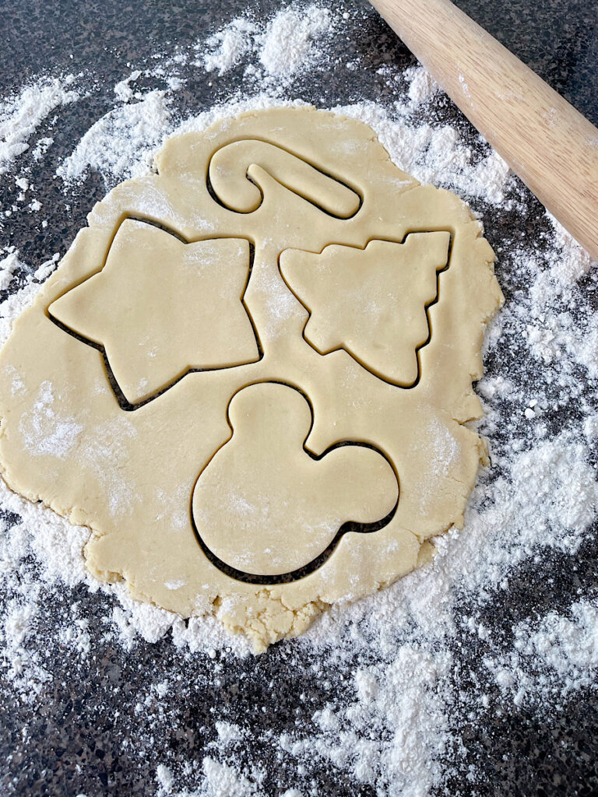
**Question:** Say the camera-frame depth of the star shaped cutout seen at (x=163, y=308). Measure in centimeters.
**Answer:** The camera is 36 cm from the star shaped cutout seen at (x=163, y=308).

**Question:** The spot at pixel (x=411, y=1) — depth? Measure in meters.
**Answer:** I'd say 0.40 m.

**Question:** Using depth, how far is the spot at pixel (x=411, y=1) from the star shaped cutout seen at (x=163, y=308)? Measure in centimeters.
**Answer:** 18 cm or so.

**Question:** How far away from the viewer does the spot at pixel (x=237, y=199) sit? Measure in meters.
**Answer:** 0.38 m from the camera.

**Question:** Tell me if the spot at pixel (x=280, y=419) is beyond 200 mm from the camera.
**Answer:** yep

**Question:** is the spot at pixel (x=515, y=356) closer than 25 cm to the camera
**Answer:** nope

